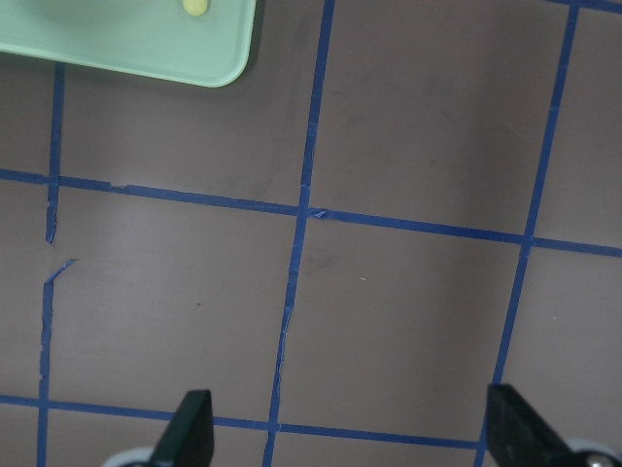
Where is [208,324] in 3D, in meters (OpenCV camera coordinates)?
(-0.108, 0.092, 0.468)

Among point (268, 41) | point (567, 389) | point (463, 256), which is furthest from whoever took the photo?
point (567, 389)

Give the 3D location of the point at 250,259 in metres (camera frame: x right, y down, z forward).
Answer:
(-0.063, 0.024, 0.459)

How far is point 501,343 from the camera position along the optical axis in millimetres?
486

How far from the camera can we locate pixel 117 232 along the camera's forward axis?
0.45m

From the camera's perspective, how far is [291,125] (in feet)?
1.44

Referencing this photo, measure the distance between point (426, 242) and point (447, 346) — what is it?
0.12 metres

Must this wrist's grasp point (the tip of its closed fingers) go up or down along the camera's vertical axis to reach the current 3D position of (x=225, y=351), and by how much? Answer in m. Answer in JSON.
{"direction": "down", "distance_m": 0.064}

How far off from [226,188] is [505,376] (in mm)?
361

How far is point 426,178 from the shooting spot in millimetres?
454

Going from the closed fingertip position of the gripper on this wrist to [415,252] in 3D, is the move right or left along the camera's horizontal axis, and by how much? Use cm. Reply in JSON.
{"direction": "right", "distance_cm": 9.4}

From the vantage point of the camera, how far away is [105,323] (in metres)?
0.46

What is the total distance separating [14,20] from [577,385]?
68.2cm

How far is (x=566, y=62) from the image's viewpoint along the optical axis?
44.1 cm

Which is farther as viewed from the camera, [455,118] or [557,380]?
[557,380]

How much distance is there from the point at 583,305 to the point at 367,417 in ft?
0.86

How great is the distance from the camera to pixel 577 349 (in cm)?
49.2

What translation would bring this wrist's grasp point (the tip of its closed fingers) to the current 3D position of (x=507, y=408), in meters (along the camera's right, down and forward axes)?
(0.044, -0.008, -0.031)

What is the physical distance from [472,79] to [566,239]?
7.61 inches

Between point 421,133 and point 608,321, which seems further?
point 608,321

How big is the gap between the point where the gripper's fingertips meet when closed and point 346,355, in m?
0.33

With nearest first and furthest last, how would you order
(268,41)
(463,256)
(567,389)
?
1. (268,41)
2. (463,256)
3. (567,389)

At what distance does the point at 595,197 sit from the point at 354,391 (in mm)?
323

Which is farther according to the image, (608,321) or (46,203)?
(608,321)

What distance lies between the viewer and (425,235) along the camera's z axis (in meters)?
0.46

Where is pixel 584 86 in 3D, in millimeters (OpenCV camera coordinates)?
(270, -148, 445)

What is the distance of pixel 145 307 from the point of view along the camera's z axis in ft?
1.51
